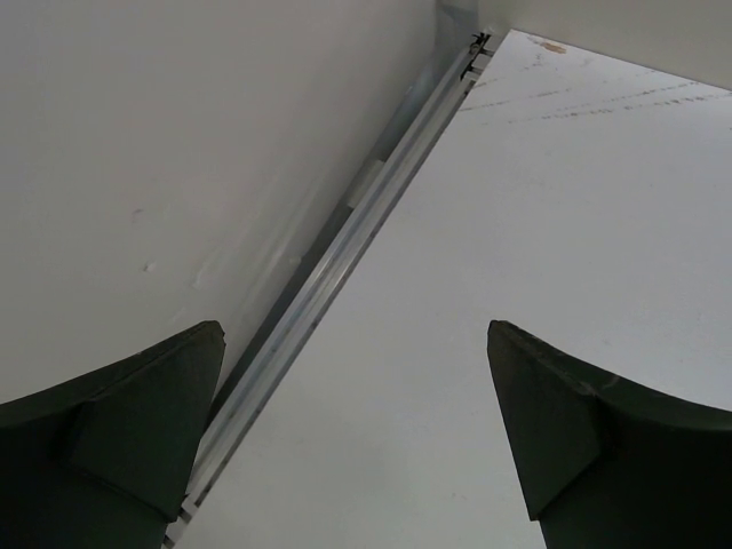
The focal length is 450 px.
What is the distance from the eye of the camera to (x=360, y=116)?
511 mm

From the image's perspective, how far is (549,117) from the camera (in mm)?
489

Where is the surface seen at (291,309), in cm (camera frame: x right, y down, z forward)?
(-8.6, 3.1, 49.5)

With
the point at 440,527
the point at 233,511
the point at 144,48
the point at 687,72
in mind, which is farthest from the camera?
the point at 687,72

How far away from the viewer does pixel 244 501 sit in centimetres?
43.1

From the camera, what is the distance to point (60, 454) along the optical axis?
0.072 meters

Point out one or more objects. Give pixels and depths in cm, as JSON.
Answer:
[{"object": "metal rail", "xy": [343, 246], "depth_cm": 50.4}, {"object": "white wall", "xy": [160, 137], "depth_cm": 29.8}]

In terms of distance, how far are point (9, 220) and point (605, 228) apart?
47.1 centimetres

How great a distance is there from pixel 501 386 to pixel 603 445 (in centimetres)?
5.7

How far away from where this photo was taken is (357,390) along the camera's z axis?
440 mm

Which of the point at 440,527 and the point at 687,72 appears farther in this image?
the point at 687,72

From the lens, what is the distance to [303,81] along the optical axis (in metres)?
0.397

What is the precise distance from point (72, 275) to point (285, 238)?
23.3 centimetres

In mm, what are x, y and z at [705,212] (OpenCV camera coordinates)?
(319, -65, 421)

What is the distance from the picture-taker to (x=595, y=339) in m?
0.407

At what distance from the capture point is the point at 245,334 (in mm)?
510

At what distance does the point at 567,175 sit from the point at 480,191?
0.090 meters

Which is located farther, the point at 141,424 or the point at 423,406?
the point at 423,406
